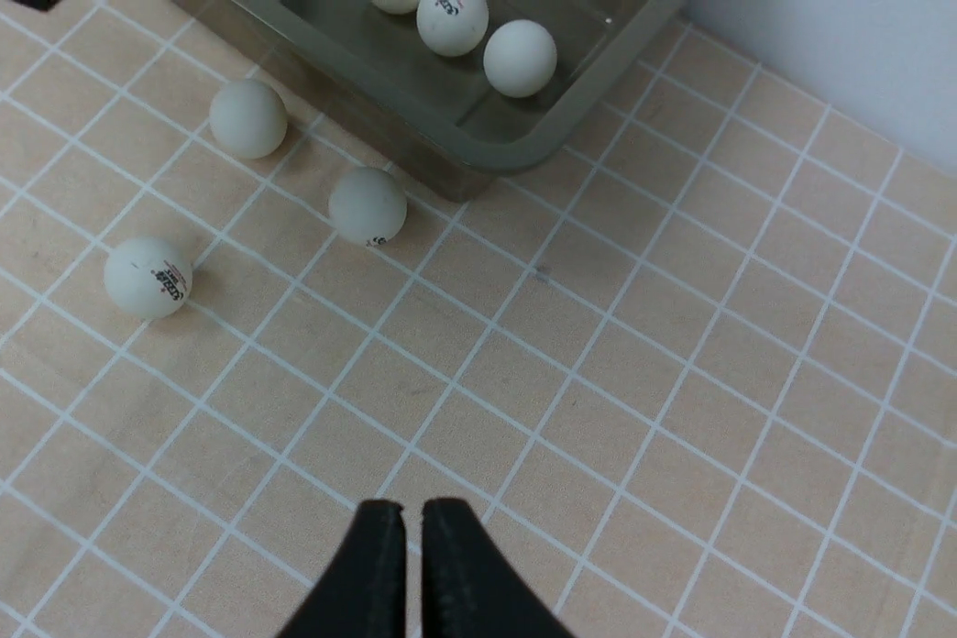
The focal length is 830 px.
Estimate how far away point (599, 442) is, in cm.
41.0
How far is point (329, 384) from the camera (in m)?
0.41
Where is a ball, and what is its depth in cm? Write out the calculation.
Location: (148, 269)
Endpoints: (104, 278), (191, 278)
Apparent size = 191 − 104 = 87 px
True size ≈ 3.9 cm
Distance from the camera = focal length × true size ÷ apparent size = 830 × 3.9 ÷ 87 = 37.2 cm
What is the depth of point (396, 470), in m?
0.40
